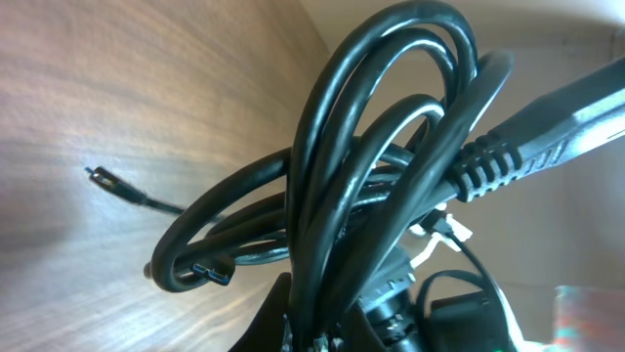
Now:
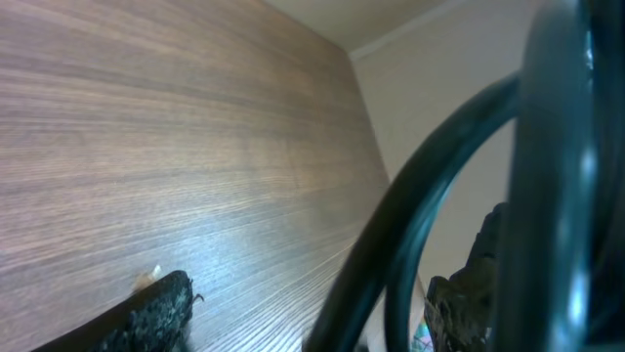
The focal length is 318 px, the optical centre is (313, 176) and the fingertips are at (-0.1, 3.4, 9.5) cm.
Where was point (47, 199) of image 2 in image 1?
[10, 74]
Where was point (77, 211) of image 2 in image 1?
[38, 101]
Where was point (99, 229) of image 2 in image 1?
[53, 128]
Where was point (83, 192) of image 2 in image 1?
[50, 82]
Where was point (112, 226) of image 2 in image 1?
[69, 131]
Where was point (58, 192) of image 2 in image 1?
[24, 72]
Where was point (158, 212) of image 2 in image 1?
[118, 134]
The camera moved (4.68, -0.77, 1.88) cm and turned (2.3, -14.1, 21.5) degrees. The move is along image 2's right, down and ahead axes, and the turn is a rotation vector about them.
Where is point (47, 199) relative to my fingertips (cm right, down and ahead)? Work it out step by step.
Same point in image 1: (10, 74)
Lens distortion: small
Without the rotation = (10, 74) rotated by (-2.3, 14.1, -21.5) degrees = (123, 188)
Shift in x = 123 - 47 = 76 px
Pixels from centre = 123 - 313 = -190 px
Depth = (focal length * move right - pixels from centre * move ahead) / shift = (318 * 4.68 - (-190) * 1.88) / 76 = (1488.24 - (-357.2)) / 76 = 1845.44 / 76 = 24.3 cm
Right of the camera ~ -20.6 cm
Down from the camera ~ 1.8 cm
Offset = (right, down, depth) - fingertips = (-20.6, 1.8, 24.3) - (-0.1, 3.4, 9.5) = (-20.5, -1.6, 14.8) cm
Between the fingers? no
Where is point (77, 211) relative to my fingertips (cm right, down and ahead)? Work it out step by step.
Same point in image 1: (38, 101)
Lens distortion: small
Without the rotation = (38, 101) rotated by (-2.3, 14.1, -21.5) degrees = (148, 201)
Shift in x = 148 - 77 = 71 px
Pixels from centre = 148 - 313 = -165 px
Depth = (focal length * move right - pixels from centre * move ahead) / shift = (318 * 4.68 - (-165) * 1.88) / 71 = (1488.24 - (-310.2)) / 71 = 1798.44 / 71 = 25.3 cm
Right of the camera ~ -19.0 cm
Down from the camera ~ 2.8 cm
Offset = (right, down, depth) - fingertips = (-19.0, 2.8, 25.3) - (-0.1, 3.4, 9.5) = (-18.9, -0.6, 15.8) cm
Between the fingers? no
